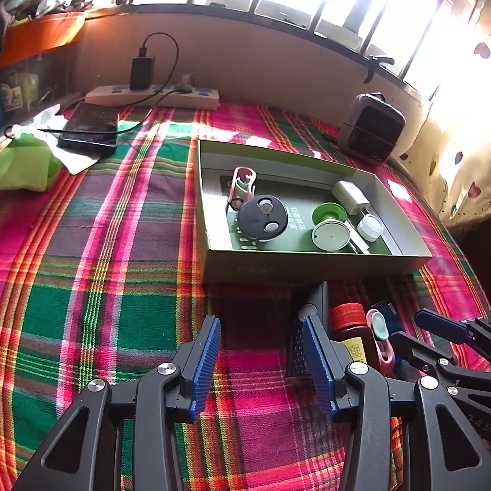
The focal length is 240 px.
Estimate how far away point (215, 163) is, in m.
0.24
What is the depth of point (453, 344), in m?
0.20
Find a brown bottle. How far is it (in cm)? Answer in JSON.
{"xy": [349, 323], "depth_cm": 14.8}
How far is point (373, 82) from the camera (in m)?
0.45
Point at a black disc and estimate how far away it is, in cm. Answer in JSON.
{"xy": [261, 218], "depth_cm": 19.6}
